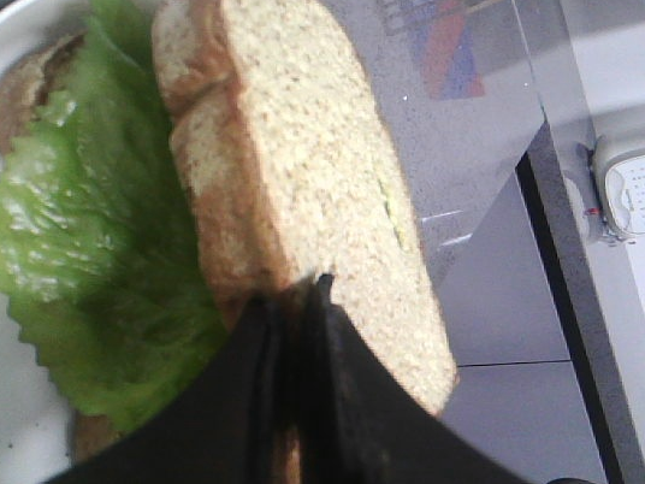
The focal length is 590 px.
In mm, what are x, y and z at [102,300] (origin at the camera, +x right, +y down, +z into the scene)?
(-52, 14, 140)

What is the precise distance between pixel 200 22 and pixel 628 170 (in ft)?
3.83

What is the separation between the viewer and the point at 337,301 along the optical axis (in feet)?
0.44

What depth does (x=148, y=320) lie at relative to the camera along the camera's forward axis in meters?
0.14

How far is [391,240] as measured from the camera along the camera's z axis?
178 millimetres

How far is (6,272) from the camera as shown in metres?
0.13

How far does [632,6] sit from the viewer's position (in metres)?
1.31

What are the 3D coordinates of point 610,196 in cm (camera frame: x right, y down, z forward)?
(54.7, -8.7, 114.9)

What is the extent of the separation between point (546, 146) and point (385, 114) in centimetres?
59.6

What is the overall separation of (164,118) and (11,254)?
4.8 cm

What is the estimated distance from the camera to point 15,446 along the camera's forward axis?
0.14m

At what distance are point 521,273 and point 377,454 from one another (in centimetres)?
97.1

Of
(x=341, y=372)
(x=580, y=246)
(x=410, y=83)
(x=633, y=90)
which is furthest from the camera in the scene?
(x=633, y=90)

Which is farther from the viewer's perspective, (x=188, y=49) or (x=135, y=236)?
(x=135, y=236)

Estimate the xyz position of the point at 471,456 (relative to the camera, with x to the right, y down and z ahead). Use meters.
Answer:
(0.016, 0.024, 0.068)

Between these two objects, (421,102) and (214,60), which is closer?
(214,60)

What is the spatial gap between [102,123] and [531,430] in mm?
1087

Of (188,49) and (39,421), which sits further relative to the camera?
(39,421)

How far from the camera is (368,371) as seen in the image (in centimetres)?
8.9

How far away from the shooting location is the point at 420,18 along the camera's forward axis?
468 millimetres

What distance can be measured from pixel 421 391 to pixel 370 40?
261 mm

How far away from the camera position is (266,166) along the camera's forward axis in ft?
0.37

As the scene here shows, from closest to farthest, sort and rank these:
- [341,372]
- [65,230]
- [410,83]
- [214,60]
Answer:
1. [341,372]
2. [214,60]
3. [65,230]
4. [410,83]
